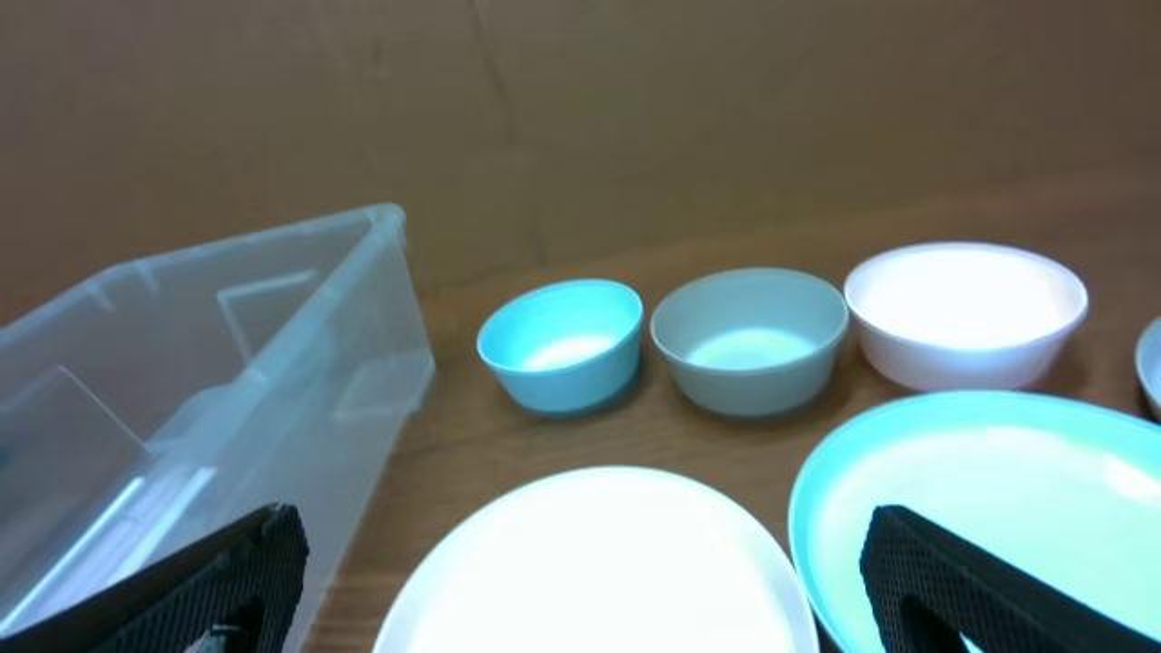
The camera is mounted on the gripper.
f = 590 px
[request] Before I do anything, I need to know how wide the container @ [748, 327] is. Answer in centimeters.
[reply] 11.2 centimeters
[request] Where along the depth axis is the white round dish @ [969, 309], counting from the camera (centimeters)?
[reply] 38.9 centimeters
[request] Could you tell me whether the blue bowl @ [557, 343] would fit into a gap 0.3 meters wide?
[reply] Yep
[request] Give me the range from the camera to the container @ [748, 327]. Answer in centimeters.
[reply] 42.6 centimeters
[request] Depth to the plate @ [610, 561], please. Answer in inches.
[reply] 11.3 inches
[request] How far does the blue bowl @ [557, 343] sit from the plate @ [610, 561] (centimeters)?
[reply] 21.0 centimeters
